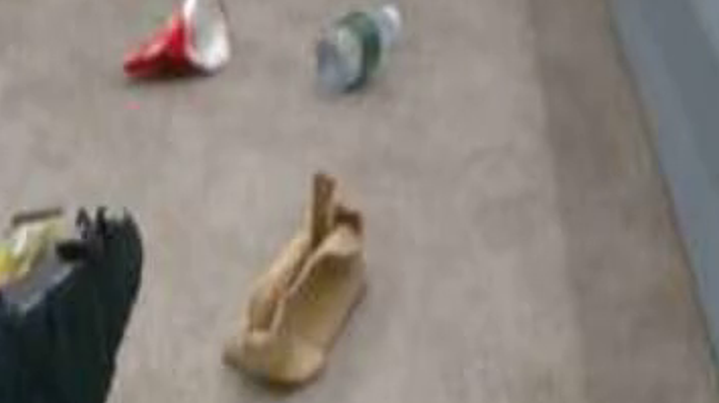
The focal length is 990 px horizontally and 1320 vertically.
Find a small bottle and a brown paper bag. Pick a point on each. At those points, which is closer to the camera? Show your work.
Small bottle: pixel (357, 47), depth ≈ 114.4 cm
Brown paper bag: pixel (308, 298), depth ≈ 78.1 cm
Comparison: 78.1 < 114.4
Closer to the camera: brown paper bag
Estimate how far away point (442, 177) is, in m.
1.032
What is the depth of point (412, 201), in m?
0.990
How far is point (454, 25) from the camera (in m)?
1.356
